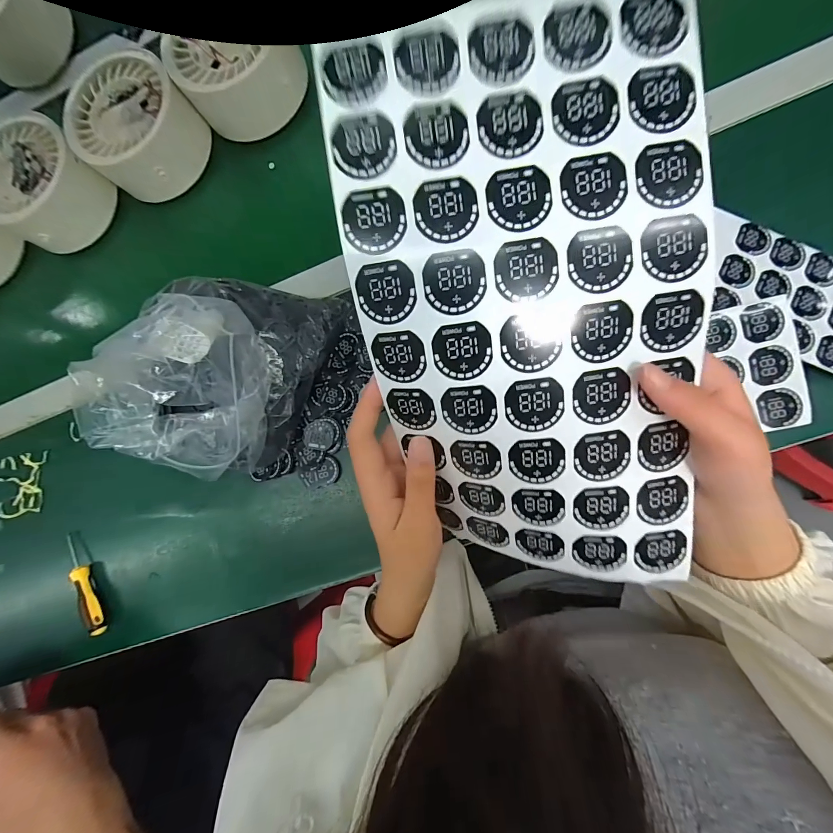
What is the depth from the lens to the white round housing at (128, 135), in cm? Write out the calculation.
Edges: (88, 68), (183, 195)
Real size across the line of sight ≈ 18.8 cm
Size in pixels = √((183 - 88)² + (195 - 68)²) = 159 px
Focal length ≈ 360 px
Depth = focal length × real size / size in pixels = 360 × 18.8 / 159 = 42.6 cm
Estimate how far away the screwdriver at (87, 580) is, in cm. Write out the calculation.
Edges: (70, 533), (98, 636)
Real size across the line of sight ≈ 12.2 cm
Size in pixels = √((98 - 70)² + (636 - 533)²) = 107 px
Depth = focal length × real size / size in pixels = 360 × 12.2 / 107 = 41.0 cm
